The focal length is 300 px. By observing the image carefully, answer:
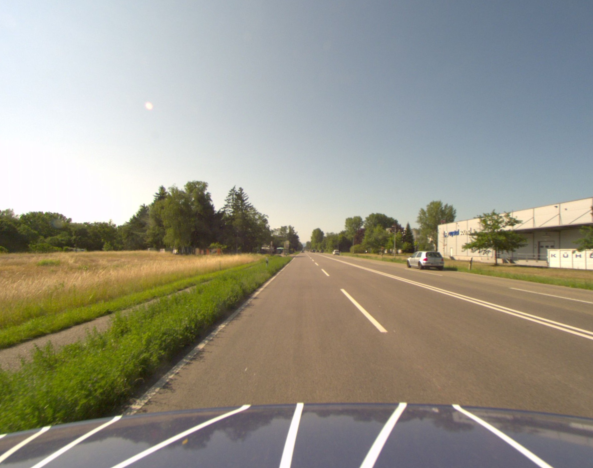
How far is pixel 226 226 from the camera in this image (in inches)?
2719

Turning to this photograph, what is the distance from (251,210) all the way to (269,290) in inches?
2484

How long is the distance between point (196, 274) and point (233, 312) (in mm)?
11318

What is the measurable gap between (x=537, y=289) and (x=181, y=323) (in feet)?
44.9

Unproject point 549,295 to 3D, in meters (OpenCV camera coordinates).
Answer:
(8.83, 2.17, 10.42)

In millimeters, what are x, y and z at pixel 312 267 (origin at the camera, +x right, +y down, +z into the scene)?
(1334, 2951, 26332)

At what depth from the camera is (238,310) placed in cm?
849

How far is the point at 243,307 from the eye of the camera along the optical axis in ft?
29.4

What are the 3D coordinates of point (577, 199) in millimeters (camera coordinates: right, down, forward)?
(38774, -4715, 41827)

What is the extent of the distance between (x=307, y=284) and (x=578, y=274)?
22.3 metres

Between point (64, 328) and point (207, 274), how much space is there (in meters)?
13.4

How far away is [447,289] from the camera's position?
37.8ft

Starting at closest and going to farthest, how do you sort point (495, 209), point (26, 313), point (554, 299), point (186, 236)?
point (26, 313) < point (554, 299) < point (495, 209) < point (186, 236)

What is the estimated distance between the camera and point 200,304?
7760mm

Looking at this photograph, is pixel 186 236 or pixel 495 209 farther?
pixel 186 236

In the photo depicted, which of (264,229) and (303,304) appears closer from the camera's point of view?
(303,304)

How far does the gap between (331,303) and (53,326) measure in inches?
278

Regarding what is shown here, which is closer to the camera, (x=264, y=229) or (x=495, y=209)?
(x=495, y=209)

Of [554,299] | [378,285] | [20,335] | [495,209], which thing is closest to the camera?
[20,335]

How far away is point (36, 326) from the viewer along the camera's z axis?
6.71 metres

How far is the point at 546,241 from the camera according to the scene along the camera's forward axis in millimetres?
47187

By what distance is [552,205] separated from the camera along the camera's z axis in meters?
46.1

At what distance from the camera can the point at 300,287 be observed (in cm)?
1311
